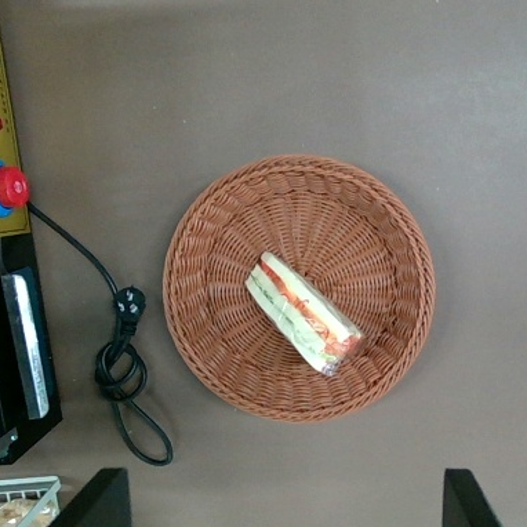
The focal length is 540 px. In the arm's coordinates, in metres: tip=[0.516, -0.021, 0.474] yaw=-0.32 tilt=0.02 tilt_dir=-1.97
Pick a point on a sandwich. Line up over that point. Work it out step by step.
Sandwich: at (304, 313)
Going straight down, the gripper lands at: (318, 279)
Error right in the picture ~ -0.013 m
Error up in the picture ~ -0.024 m
Picture right, in the arm's axes = (cos(yaw), sin(yaw)) = (cos(-0.32), sin(-0.32)) = (0.949, -0.315)
Picture up, in the arm's axes = (-sin(yaw), cos(yaw)) = (0.315, 0.949)
Move = error right * picture right + error up * picture up = -0.013 * (0.949, -0.315) + (-0.024) * (0.315, 0.949) = (-0.020, -0.019) m
Target = tip + move = (0.516, -0.021) + (-0.020, -0.019) = (0.496, -0.040) m
Distance to move = sqrt((-0.020)**2 + (-0.019)**2) = 0.028 m
Already lined up (within 0.02 m)? 0.028 >= 0.02, so no
